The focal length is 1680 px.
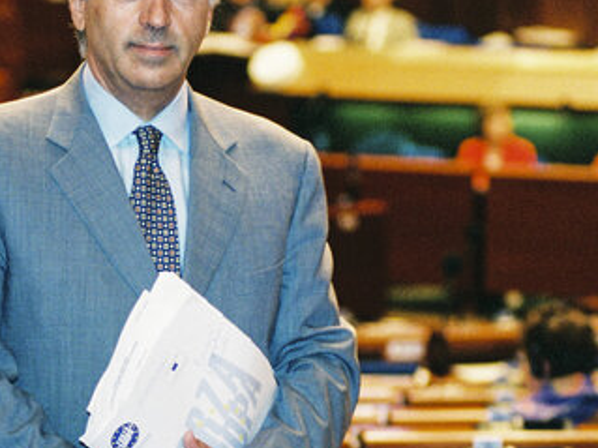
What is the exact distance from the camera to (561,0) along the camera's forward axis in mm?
12051

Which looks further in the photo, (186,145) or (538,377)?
(538,377)

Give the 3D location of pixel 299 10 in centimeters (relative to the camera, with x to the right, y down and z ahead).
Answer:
(0, -136, 1076)

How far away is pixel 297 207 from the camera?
1941 mm

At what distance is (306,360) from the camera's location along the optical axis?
1.90 metres

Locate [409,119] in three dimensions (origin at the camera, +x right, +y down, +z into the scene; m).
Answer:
(0.65, -0.61, 9.93)

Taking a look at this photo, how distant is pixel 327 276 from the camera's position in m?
1.95

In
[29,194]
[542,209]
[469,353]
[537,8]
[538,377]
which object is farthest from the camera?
[537,8]

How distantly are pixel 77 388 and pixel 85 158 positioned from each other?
25cm

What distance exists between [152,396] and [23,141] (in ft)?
1.03

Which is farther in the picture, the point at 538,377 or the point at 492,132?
the point at 492,132

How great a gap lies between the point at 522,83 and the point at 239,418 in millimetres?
7708

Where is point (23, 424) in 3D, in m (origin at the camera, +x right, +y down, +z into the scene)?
(-0.28, 0.20, 1.70)

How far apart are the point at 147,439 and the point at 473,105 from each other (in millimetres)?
8034

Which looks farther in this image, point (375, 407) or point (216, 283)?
point (375, 407)

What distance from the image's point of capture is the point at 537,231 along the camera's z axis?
810cm

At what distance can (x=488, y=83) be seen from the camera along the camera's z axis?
9.40 meters

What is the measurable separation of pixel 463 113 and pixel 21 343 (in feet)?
26.6

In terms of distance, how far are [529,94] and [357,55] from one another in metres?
1.11

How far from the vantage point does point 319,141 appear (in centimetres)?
954

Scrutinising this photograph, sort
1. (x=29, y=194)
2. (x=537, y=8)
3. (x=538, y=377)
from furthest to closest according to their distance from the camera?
(x=537, y=8), (x=538, y=377), (x=29, y=194)

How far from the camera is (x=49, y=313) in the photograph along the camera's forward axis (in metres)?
1.76

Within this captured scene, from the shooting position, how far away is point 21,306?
177 cm
